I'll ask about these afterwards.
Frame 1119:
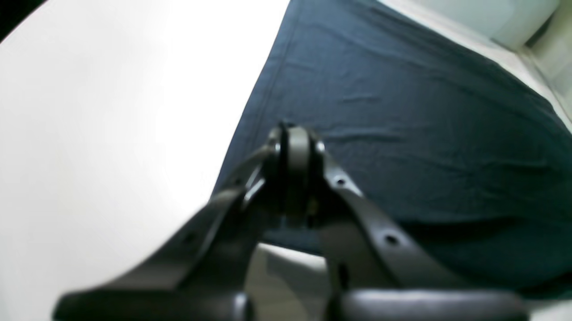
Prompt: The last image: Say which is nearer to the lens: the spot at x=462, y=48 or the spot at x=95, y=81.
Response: the spot at x=95, y=81

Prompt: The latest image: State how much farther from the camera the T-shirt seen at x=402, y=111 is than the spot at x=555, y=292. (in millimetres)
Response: 108 millimeters

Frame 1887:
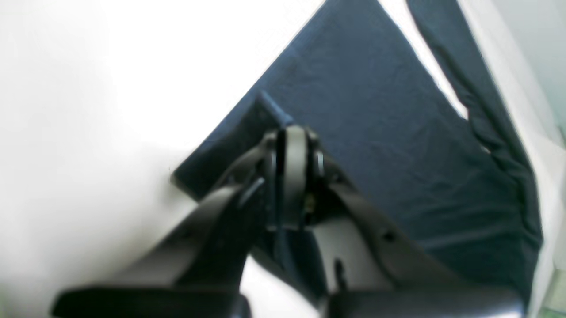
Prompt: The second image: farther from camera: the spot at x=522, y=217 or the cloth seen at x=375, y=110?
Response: the spot at x=522, y=217

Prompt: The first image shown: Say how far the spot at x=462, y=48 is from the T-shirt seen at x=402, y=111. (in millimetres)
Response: 396 millimeters

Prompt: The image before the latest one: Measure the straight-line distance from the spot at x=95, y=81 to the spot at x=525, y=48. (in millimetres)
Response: 1111 millimeters

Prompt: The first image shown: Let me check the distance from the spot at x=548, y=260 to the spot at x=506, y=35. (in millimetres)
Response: 716 millimeters

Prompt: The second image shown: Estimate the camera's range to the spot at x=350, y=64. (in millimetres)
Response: 308 millimeters

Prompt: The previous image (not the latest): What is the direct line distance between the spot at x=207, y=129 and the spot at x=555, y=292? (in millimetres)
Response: 395 millimeters

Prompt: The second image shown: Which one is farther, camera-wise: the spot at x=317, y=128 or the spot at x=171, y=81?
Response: the spot at x=317, y=128

